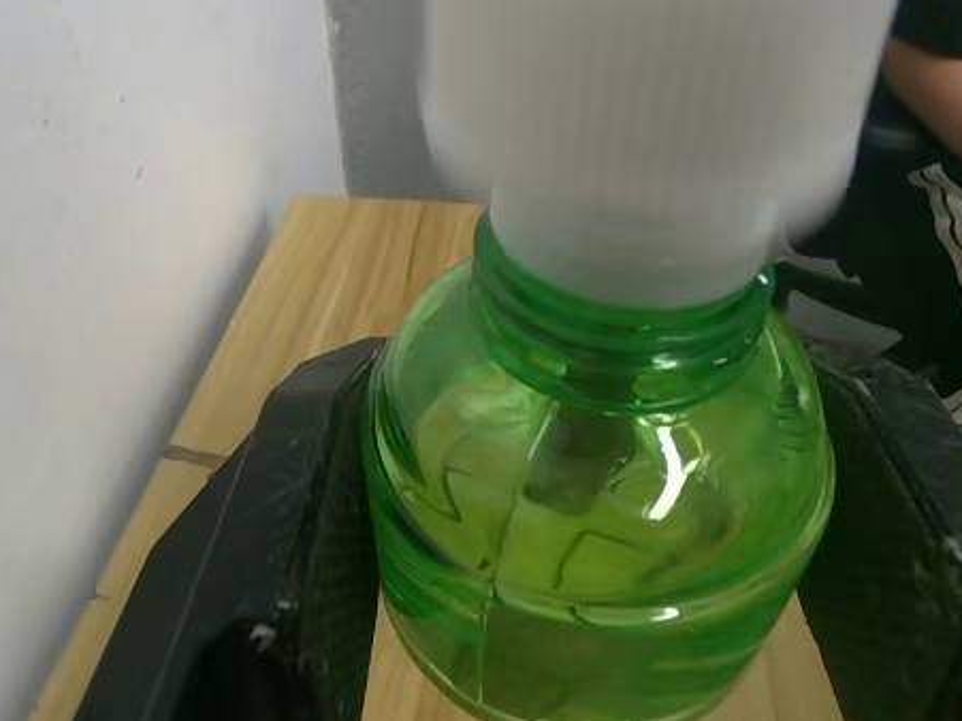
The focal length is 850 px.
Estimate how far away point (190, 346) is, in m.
0.480
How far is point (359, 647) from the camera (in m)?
0.070
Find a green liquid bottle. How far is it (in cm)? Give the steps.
Pixel: (602, 476)
Edge pixels: (364, 450), (816, 540)
Span in the image = sqrt((816 - 364)**2 + (540 - 450)**2) = 461 px
Actual span ~ 3.8 cm
Depth = focal length * actual span / span in the image = 850 * 3.8 / 461 = 7.0 cm
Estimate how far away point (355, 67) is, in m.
0.746
